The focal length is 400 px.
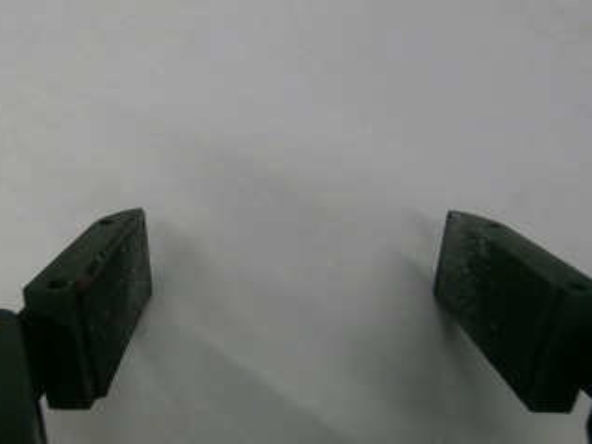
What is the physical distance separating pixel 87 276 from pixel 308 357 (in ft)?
0.178

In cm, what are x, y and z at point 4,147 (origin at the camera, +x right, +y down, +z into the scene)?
(-8.8, -2.3, 11.3)

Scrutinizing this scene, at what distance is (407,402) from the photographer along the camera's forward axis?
92 mm

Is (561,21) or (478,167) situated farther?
(561,21)

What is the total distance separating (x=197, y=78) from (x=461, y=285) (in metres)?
0.102

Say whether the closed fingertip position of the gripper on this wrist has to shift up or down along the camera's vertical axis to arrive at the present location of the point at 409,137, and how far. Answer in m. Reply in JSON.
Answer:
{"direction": "up", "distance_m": 0.032}

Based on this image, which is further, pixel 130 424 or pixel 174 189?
pixel 174 189

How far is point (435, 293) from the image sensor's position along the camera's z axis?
0.103 m

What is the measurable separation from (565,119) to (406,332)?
9.3cm

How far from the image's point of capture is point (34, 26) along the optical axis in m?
0.137

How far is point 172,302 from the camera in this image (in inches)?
3.80

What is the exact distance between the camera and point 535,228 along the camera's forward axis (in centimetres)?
11.7

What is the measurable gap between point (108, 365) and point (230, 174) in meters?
0.064

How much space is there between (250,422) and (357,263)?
0.046 metres

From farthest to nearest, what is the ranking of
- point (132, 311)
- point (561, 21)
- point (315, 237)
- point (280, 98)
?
point (561, 21) → point (280, 98) → point (315, 237) → point (132, 311)

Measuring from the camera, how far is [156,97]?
12.7 cm

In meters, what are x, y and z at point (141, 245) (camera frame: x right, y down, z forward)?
(-0.033, 0.005, 0.083)

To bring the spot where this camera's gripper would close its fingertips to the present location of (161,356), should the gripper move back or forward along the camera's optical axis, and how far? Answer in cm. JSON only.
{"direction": "back", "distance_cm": 2.2}

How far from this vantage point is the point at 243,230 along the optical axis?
0.108 m

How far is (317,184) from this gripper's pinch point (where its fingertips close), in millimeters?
19

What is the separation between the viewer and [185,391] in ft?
0.288

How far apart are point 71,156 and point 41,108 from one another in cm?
2.3

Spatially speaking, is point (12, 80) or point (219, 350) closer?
point (219, 350)

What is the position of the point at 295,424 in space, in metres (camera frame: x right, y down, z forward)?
(0.000, 0.044, 0.087)

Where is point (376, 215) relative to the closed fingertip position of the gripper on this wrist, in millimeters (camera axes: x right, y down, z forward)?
(23, -8, 1)

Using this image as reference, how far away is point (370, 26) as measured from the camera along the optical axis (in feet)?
0.496

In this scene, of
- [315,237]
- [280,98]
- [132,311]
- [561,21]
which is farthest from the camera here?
[561,21]
